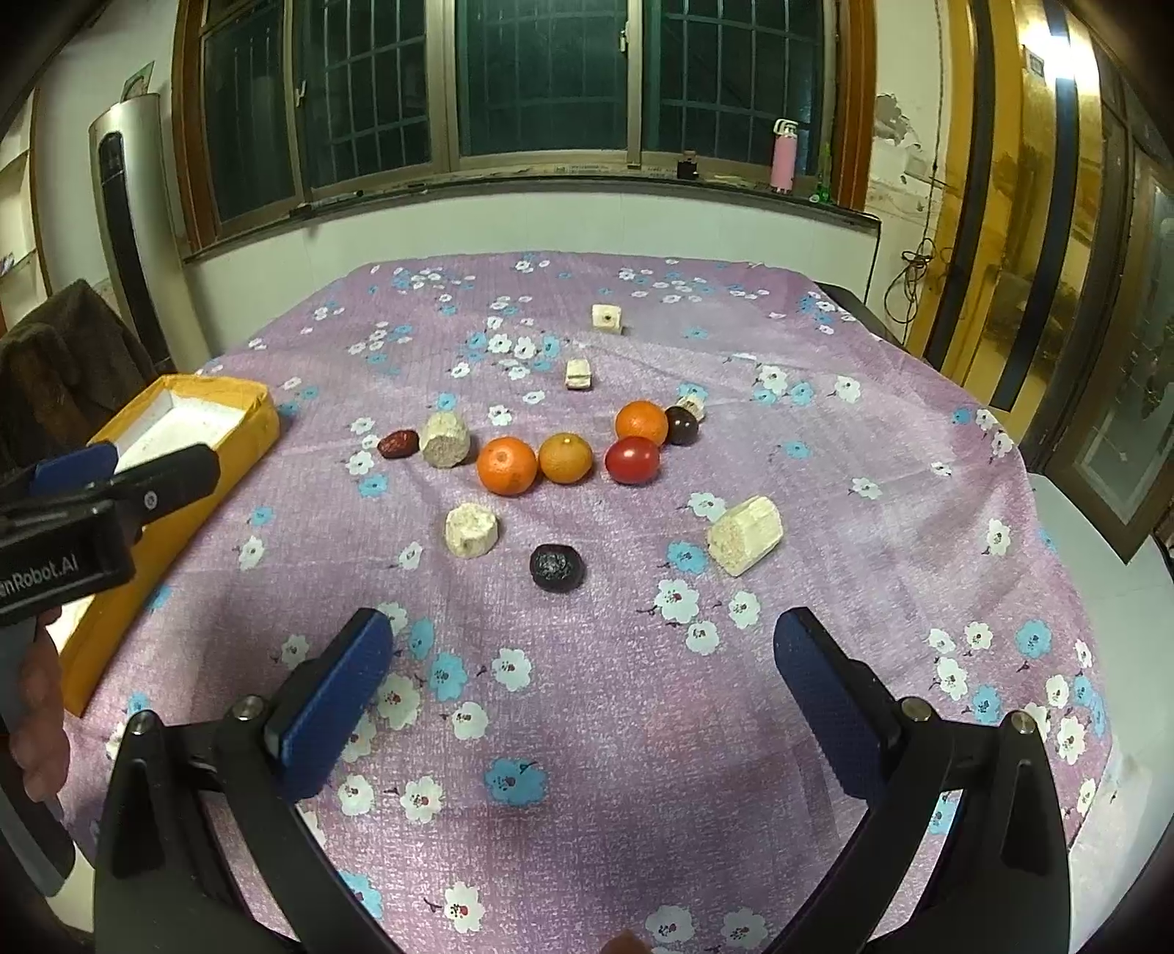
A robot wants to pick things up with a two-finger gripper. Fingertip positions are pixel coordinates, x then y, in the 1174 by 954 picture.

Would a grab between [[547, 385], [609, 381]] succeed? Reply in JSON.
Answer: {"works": true}

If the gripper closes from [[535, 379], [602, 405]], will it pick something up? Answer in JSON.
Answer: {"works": false, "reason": "slips"}

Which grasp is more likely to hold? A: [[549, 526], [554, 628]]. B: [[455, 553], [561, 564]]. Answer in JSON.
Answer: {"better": "A", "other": "finger_hits_object"}

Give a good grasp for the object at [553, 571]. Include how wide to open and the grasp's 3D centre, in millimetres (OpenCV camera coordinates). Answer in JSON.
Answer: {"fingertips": [[551, 610], [561, 542]], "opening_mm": 40, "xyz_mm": [-12, 42, 211]}

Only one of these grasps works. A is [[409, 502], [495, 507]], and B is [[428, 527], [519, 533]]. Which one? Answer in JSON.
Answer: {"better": "B", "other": "slips"}

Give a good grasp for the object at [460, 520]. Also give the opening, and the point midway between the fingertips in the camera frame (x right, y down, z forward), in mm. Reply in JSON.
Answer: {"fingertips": [[426, 529], [519, 536]], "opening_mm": 52, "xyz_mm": [-58, 25, 232]}

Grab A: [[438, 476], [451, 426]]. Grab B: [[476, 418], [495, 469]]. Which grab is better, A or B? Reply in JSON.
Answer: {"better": "A", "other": "slips"}

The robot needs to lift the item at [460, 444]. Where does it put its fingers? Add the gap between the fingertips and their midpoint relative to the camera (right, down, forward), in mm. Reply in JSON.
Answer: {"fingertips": [[396, 472], [497, 433]], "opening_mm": 70, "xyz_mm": [-84, -20, 276]}

